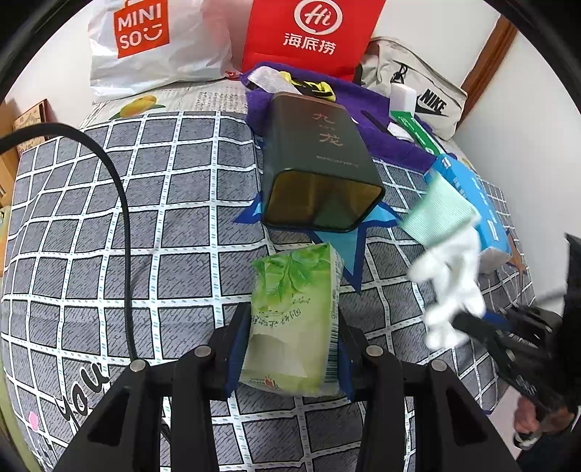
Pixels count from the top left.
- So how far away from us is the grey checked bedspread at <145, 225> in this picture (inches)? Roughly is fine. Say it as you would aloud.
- six inches
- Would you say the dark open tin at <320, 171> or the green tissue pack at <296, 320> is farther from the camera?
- the dark open tin
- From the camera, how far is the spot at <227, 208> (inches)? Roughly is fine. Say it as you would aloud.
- seven inches
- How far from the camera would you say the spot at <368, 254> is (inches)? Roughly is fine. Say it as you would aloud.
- seven inches
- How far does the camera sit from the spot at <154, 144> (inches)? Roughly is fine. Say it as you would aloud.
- seven inches
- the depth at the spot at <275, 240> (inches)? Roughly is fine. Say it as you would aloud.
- seven inches
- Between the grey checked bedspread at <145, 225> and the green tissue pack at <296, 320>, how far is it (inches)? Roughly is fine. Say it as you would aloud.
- five inches
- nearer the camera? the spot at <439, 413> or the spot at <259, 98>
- the spot at <439, 413>
